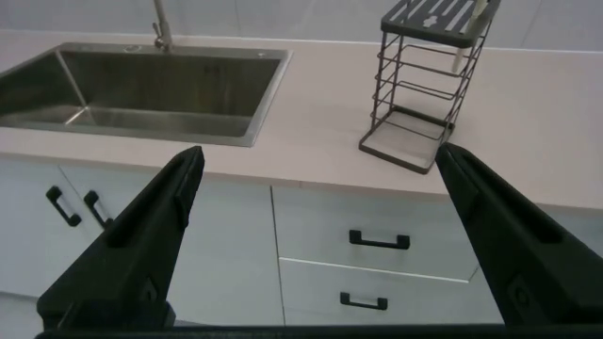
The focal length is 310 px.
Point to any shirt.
Shirt not found
